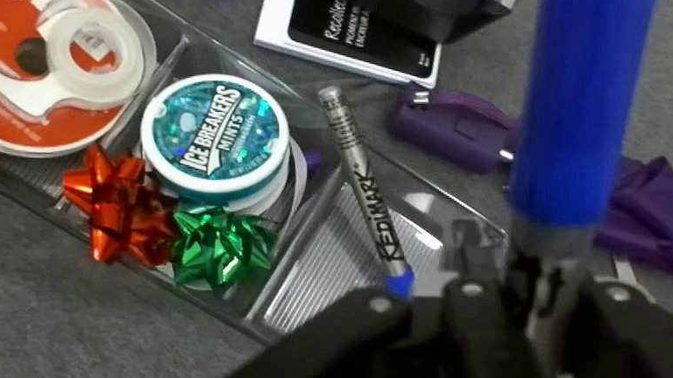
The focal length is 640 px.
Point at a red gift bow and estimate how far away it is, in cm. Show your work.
Pixel: (126, 207)
Endpoints: (94, 144), (150, 265)
Size in pixels = √((150 - 94)² + (265 - 144)²) = 133 px
Actual size ≈ 6.6 cm
Distance = focal length · actual size / size in pixels = 640 · 6.6 / 133 = 31.8 cm
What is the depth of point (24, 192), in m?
0.36
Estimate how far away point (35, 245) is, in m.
0.36
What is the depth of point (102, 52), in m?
0.34
